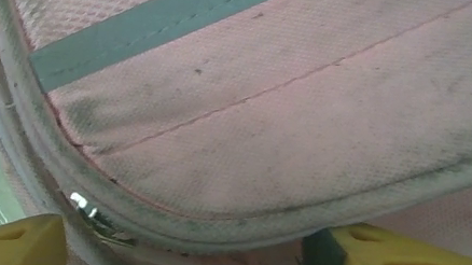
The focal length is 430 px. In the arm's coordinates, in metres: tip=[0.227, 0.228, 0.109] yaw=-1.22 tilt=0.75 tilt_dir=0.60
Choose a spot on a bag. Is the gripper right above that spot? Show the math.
Bag: at (237, 40)
Where the gripper would land: (187, 233)
Error right in the picture ≈ 0.014 m
Error up in the picture ≈ 0.039 m
Picture right, in the arm's axes = (cos(yaw), sin(yaw)) = (cos(-1.22), sin(-1.22)) = (0.344, -0.939)
Picture up, in the arm's axes = (-sin(yaw), cos(yaw)) = (0.939, 0.344)
Move = error right × picture right + error up × picture up = 0.014 × (0.344, -0.939) + 0.039 × (0.939, 0.344) = (0.041, 0.000) m
Target = tip + move = (0.227, 0.228) + (0.041, 0.000) = (0.268, 0.228) m
Distance to move = √(0.041² + 0.000²) = 0.041 m
Lined up (within 0.02 m)? 0.041 ≥ 0.02, so no
